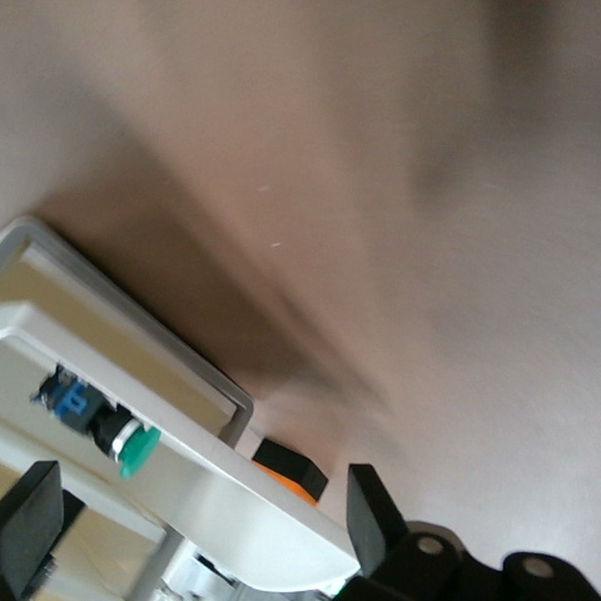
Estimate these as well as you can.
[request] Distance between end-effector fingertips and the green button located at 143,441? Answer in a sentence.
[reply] The distance from the fingertips to the green button located at 143,441 is 0.143 metres.
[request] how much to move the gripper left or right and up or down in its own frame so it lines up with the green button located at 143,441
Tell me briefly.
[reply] Go 0.046 metres left and 0.033 metres down.
